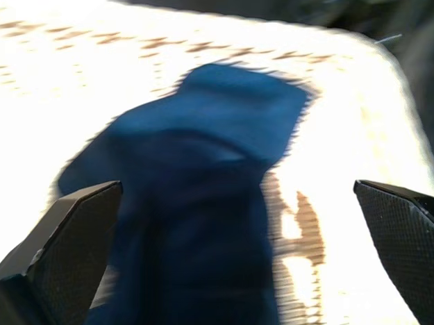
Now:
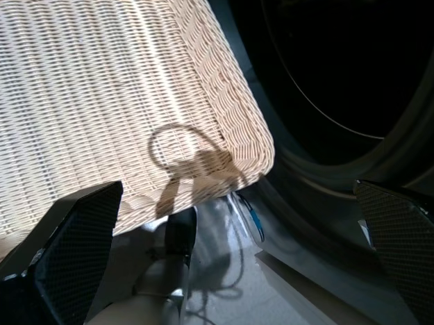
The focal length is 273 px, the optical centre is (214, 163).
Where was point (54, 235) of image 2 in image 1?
on the gripper
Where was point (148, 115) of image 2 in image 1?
out of view
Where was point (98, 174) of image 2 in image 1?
out of view
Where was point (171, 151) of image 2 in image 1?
out of view
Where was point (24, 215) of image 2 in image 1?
out of view
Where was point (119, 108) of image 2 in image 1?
out of view
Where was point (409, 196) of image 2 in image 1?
on the gripper
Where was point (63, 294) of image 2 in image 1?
on the gripper
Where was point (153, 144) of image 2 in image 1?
out of view
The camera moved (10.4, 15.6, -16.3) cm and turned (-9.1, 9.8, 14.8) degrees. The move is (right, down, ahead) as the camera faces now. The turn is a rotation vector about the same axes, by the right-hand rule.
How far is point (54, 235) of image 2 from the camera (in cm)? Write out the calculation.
Same point in image 1: it moves with the camera, so can't triangulate
Depth by eye ≈ 6.6 cm
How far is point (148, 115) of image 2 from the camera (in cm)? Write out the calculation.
Same point in image 1: out of view, so can't triangulate
Depth by eye ≈ 34.7 cm
